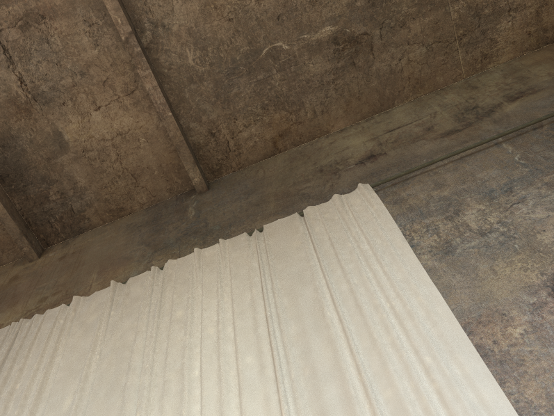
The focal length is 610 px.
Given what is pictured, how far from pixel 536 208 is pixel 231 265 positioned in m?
3.51

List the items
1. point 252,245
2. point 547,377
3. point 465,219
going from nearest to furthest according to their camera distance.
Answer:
point 547,377, point 465,219, point 252,245

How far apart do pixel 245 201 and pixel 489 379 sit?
5.70 meters

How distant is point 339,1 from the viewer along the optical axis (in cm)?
996

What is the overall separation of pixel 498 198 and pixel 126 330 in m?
4.48

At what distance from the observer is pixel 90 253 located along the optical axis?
10.0 m

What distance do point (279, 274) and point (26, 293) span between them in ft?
15.9

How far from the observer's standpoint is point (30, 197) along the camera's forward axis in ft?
35.0

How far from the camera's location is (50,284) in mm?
9490

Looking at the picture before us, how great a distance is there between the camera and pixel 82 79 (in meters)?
10.0

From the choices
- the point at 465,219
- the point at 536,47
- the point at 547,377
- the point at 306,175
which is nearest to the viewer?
the point at 547,377

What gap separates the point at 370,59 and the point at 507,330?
638 centimetres

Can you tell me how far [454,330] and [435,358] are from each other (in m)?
0.38

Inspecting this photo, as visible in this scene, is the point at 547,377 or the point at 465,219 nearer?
the point at 547,377

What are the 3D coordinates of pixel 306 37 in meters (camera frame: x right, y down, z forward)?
(0.48, -2.66, 10.11)

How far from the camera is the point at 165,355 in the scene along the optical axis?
20.4ft

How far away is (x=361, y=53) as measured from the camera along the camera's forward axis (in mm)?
10292

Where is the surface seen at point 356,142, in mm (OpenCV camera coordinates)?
(1267, -1032, 9945)

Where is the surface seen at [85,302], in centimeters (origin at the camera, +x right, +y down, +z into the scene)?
(-255, 125, 810)

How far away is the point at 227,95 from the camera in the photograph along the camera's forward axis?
10336mm

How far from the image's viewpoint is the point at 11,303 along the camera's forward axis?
9.41 meters

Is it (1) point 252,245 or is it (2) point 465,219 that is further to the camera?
(1) point 252,245

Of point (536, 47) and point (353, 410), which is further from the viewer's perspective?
point (536, 47)
